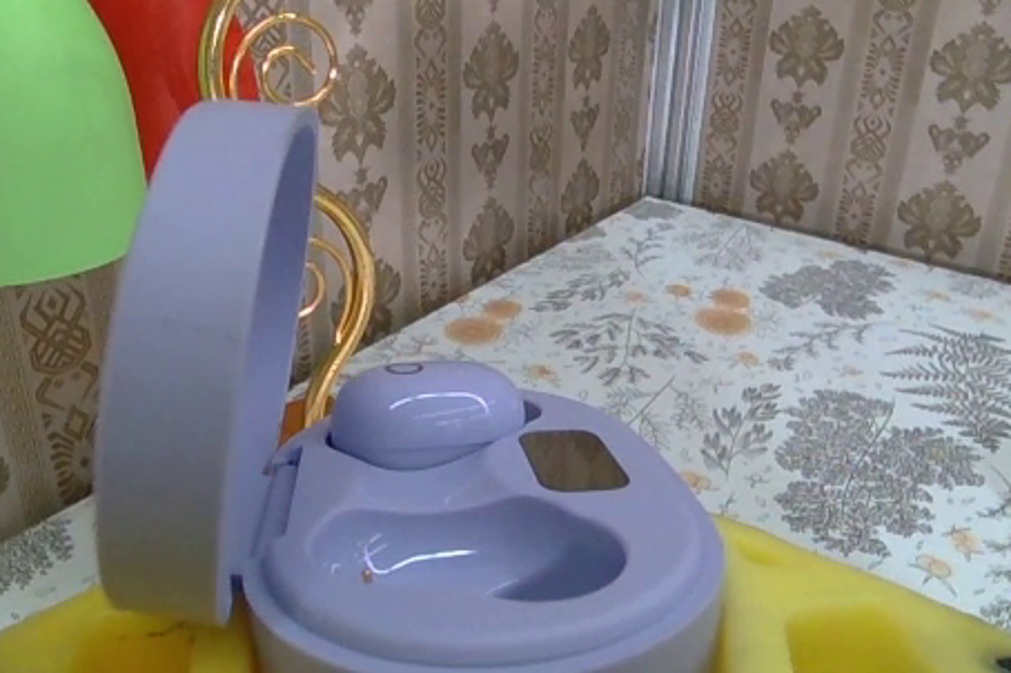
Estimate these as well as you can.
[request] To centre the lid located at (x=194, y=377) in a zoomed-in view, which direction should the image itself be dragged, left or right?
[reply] right
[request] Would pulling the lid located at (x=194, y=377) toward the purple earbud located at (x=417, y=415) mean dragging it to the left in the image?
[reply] no
